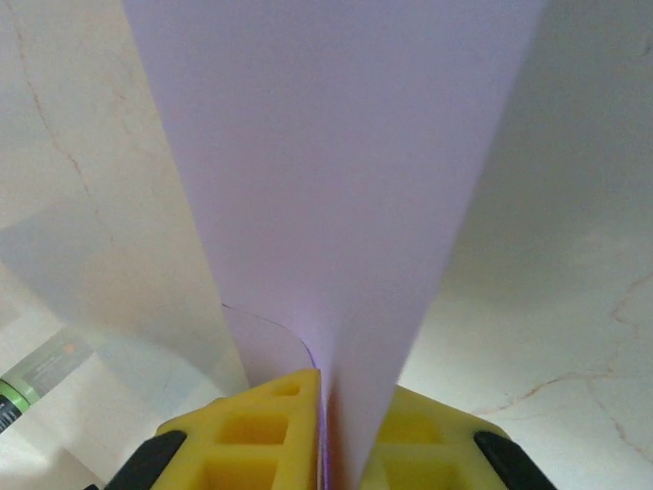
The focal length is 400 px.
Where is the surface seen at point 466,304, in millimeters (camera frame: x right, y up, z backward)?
(33, -14, -93)

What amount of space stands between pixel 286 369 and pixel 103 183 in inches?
3.56

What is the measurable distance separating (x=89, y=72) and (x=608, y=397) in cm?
15.2

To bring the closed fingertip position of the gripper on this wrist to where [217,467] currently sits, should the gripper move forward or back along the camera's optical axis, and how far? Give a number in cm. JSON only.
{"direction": "back", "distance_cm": 3.5}

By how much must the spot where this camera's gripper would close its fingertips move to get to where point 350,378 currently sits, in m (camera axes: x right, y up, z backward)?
(0.004, 0.006, 0.009)

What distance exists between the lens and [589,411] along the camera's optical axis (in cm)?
9.4

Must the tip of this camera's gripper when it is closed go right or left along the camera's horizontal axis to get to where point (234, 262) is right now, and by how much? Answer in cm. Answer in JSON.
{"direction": "left", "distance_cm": 2.9}

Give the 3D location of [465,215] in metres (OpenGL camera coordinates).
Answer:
(0.028, 0.006, -0.081)

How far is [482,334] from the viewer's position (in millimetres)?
96

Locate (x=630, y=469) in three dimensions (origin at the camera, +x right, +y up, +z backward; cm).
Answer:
(7.6, -5.6, -9.9)

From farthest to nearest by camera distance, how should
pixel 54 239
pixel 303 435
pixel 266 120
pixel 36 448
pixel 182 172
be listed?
pixel 36 448 → pixel 54 239 → pixel 182 172 → pixel 266 120 → pixel 303 435

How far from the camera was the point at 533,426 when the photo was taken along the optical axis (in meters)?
0.106

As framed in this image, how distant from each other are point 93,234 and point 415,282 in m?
0.129

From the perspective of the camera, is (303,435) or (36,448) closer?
(303,435)

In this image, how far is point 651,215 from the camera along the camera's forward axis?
2.58 inches

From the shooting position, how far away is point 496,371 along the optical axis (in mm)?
101

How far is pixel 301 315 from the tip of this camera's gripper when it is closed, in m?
0.031

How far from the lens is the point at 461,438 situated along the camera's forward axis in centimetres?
6.2

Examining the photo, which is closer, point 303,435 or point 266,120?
point 303,435

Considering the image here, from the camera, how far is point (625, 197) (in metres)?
0.066

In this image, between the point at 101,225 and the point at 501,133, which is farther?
the point at 101,225

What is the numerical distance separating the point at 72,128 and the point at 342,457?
0.123 m

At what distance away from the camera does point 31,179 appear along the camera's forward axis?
0.155 meters

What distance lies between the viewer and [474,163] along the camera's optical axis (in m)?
0.073

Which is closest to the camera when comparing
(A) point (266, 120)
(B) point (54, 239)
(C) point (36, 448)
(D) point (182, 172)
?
(A) point (266, 120)

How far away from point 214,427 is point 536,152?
0.233ft

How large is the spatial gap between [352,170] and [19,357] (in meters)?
0.404
